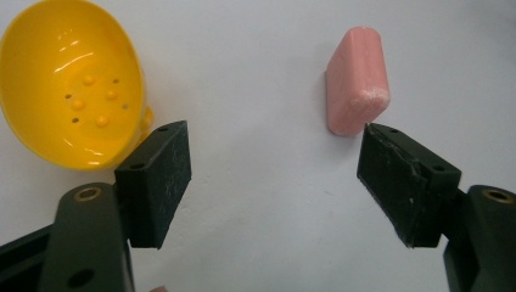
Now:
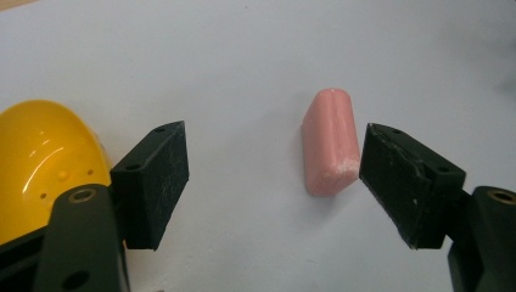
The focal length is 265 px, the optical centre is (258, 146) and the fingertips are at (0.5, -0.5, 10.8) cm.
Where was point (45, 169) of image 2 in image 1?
[71, 72]
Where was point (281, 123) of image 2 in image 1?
[305, 67]
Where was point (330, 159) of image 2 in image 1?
[359, 86]
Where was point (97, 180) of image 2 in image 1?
[124, 90]
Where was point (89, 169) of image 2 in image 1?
[115, 79]
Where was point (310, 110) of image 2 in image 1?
[338, 49]
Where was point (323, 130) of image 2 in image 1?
[352, 62]
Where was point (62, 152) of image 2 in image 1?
[91, 57]
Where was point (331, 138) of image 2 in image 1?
[361, 68]
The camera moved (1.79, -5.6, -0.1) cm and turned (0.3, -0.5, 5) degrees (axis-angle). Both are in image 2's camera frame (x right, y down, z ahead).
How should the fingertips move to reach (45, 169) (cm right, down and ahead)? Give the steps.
Same point in image 1: (71, 72)
Lens distortion: small
With the camera's turn undone = (71, 72) rotated by (-0.3, 0.5, -5) degrees = (69, 90)
Disparity in y = 90 - 169 = -79 px
Pixels from centre = 90 - 146 = -56 px
Depth = (focal length · move down - pixels from centre · move ahead) / disparity = (265 · (-5.6) - (-56) · (-0.1)) / (-79) = (-1484 - 5.6) / (-79) = -1489.6 / (-79) = 18.9 cm
Right of the camera = (x - centre x) · depth / focal length = (45 - 258) · 18.9 / 265 = -15.2 cm
Down from the camera = (y - centre y) · depth / focal length = (169 - 146) · 18.9 / 265 = 1.6 cm
From the fingertips = (right, down, depth) - fingertips = (-15.2, 1.6, 18.9) - (0.5, -0.5, 10.8) = (-15.7, 2.1, 8.1) cm
Is that point where the fingertips would close? no
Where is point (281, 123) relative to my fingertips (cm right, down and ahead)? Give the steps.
Same point in image 1: (305, 67)
Lens distortion: small
With the camera's turn undone = (305, 67) rotated by (-0.3, 0.5, -5) degrees = (300, 64)
Disparity in y = 64 - 123 = -59 px
Pixels from centre = 64 - 146 = -82 px
Depth = (focal length · move down - pixels from centre · move ahead) / disparity = (265 · (-5.6) - (-82) · (-0.1)) / (-59) = (-1484 - 8.2) / (-59) = -1492.2 / (-59) = 25.3 cm
Right of the camera = (x - centre x) · depth / focal length = (281 - 258) · 25.3 / 265 = 2.2 cm
Down from the camera = (y - centre y) · depth / focal length = (123 - 146) · 25.3 / 265 = -2.2 cm
From the fingertips = (right, down, depth) - fingertips = (2.2, -2.2, 25.3) - (0.5, -0.5, 10.8) = (1.7, -1.7, 14.5) cm
Is that point where the fingertips would close? no
